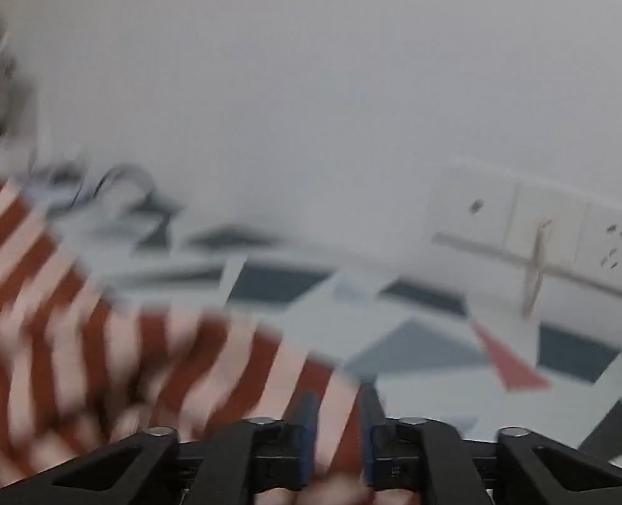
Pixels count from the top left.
Q1. Measure the spot at pixel column 178, row 57 to the spot at pixel column 124, row 87, straight line. (in cm)
A1. around 13.6 cm

Q2. I'd like the distance from the camera to the spot at pixel column 428, row 78. (in cm)
A2. around 52.1 cm

Q3. So how far away from us is the spot at pixel column 462, row 194 in this picture? (in cm)
A3. around 52.9 cm

Q4. For the spot at pixel column 587, row 331 and the spot at pixel column 453, row 488, how much farther from the camera is the first? (in cm)
A4. around 42.0 cm

